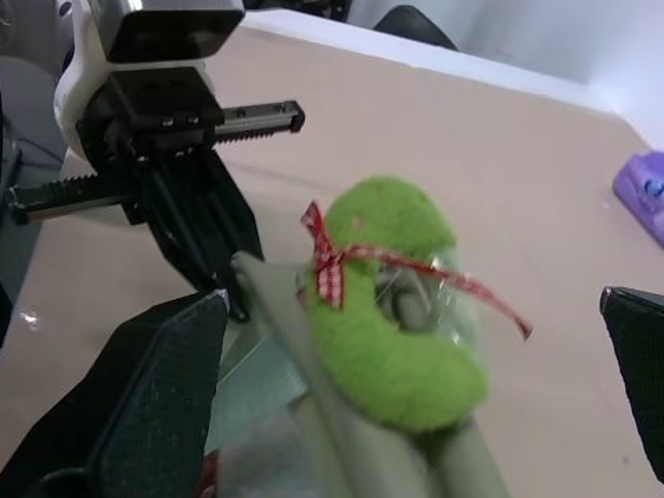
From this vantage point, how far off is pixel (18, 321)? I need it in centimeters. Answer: 30.9 centimetres
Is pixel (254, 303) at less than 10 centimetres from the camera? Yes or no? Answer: no
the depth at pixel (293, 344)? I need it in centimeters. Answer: 15.7 centimetres
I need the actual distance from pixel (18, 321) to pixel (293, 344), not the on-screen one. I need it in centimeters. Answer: 22.1 centimetres
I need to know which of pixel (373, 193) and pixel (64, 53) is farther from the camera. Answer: pixel (64, 53)
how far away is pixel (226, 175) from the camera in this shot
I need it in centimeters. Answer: 22.2 centimetres
